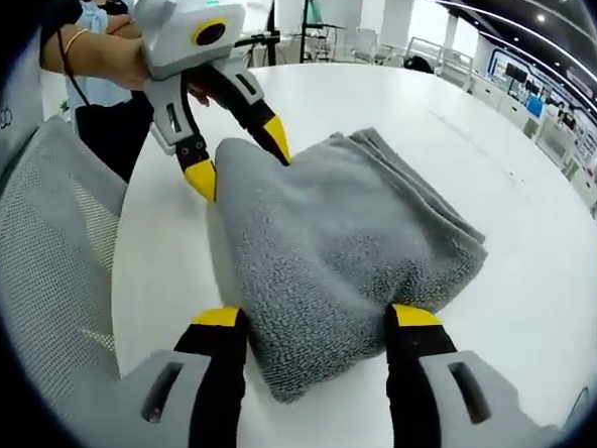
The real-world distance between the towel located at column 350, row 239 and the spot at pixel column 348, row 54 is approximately 334 cm.
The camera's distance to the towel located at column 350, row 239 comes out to 13 cm.
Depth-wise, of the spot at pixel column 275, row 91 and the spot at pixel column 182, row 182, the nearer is the spot at pixel column 182, row 182.
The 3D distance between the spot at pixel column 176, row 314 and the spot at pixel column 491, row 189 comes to 39 cm.
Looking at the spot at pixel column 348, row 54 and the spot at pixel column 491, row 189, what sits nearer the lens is the spot at pixel column 491, row 189.
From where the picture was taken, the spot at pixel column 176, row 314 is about 13 cm away.
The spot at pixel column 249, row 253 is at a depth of 12 cm.
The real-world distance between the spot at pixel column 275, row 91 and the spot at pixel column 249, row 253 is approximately 39 cm.
